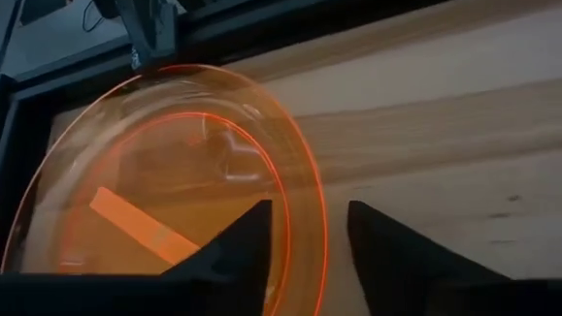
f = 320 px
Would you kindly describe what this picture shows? A translucent orange disc-shaped object lies on a wooden surface beside a black frame, with two dark gripper fingers in the foreground.
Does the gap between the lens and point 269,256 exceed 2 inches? yes
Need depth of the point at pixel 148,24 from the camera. 5.2 inches
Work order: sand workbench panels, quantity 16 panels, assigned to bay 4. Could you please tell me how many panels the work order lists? 16 panels
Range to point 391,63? 4.7 inches
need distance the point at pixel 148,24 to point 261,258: 4.3 inches
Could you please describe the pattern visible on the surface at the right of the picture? It has streaks of lighter and darker wood grain.
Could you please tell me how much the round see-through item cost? I can't tell its price from the photo.
